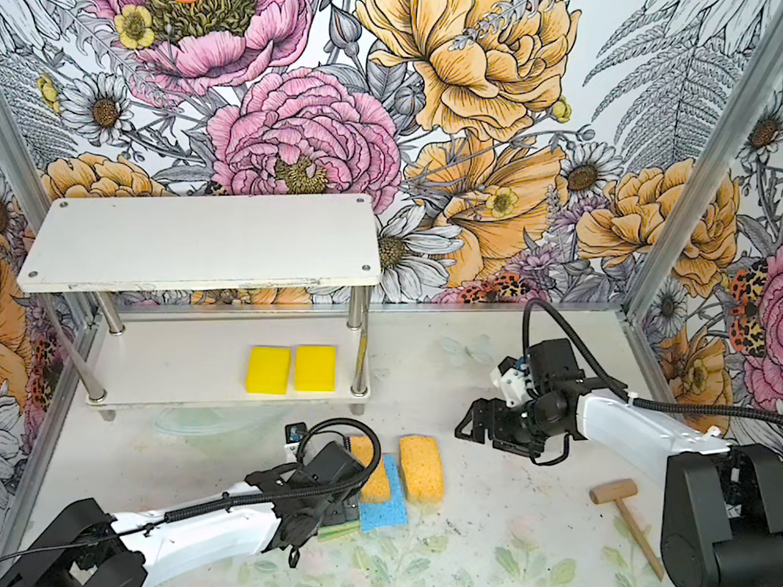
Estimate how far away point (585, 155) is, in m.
1.03
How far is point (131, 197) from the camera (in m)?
1.08
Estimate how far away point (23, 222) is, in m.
1.05
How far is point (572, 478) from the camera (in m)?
0.98
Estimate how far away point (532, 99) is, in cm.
95.2
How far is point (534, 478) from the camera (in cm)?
98.5
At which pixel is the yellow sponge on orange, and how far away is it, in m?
(267, 366), 1.042 m
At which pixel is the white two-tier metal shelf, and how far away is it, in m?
(147, 299), 1.281 m
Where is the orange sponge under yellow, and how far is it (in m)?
(421, 456), 0.977 m
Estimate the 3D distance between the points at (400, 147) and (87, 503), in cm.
78.9
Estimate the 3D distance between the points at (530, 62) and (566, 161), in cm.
19.6
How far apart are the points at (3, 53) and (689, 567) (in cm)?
112.2
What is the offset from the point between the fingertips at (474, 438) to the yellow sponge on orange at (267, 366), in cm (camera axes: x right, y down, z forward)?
-35.3, -11.9, 8.6
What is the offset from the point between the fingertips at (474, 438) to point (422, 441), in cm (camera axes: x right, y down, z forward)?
-8.0, 1.1, 4.1
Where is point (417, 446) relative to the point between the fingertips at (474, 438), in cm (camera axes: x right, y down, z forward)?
-9.0, 1.8, 3.5
